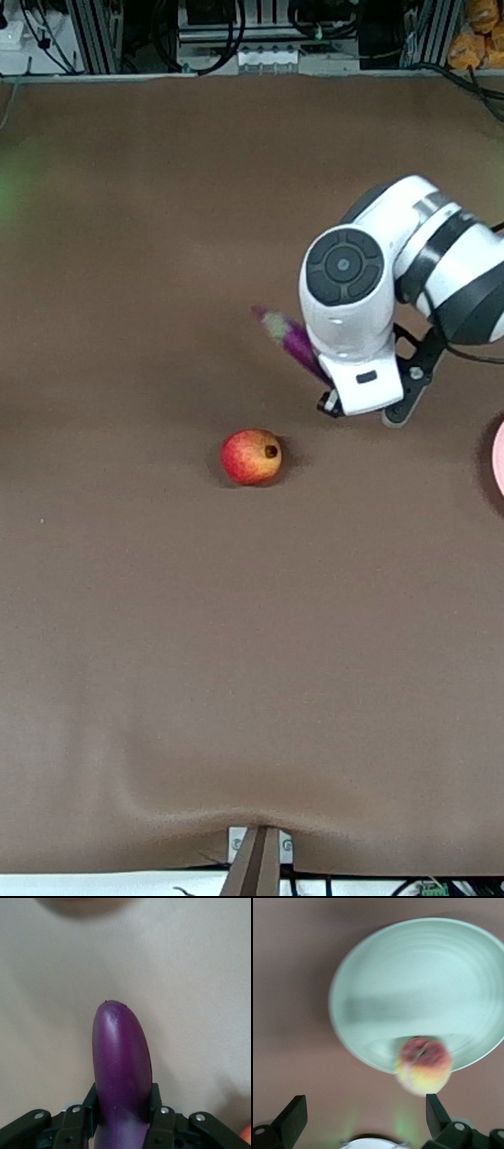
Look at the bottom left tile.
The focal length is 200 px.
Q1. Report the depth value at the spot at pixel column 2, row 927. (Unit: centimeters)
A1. 27.0 cm

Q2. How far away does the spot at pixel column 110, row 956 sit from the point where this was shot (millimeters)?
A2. 238 mm

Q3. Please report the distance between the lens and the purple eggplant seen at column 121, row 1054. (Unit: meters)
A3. 0.124 m

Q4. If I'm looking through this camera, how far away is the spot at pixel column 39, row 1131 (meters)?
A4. 0.105 m

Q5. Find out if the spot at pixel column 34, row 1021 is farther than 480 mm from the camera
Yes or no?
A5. No

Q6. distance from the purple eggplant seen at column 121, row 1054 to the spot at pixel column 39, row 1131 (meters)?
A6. 0.058 m

